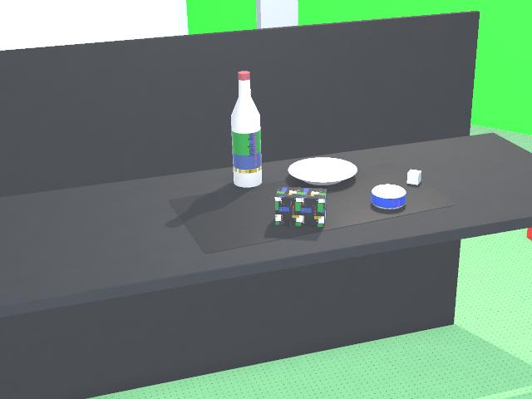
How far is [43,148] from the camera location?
2.168 meters

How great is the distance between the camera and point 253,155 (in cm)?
201.5

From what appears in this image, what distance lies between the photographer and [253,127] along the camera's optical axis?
1.987 metres

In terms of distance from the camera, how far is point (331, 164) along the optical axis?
215.3 cm

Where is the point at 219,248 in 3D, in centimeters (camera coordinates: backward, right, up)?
(-172.3, -10.3, -10.9)

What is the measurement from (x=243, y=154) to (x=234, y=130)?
67mm

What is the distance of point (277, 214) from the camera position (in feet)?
5.951

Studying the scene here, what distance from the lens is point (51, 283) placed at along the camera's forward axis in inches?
62.77

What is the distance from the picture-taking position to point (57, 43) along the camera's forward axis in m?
5.345

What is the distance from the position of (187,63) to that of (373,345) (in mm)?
1226

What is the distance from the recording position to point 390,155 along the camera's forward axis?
7.380ft

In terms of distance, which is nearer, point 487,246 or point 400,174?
point 400,174

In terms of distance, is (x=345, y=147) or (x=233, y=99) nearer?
(x=233, y=99)

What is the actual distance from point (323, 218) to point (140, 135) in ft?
2.303

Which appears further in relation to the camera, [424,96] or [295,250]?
[424,96]

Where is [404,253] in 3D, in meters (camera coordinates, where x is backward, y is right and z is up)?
(-2.677, 0.481, -0.189)

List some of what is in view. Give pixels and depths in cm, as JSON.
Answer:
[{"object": "plate", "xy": [322, 170], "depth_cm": 213.3}, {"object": "bottle", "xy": [246, 136], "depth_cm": 198.9}]

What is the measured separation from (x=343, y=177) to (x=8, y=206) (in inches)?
34.53
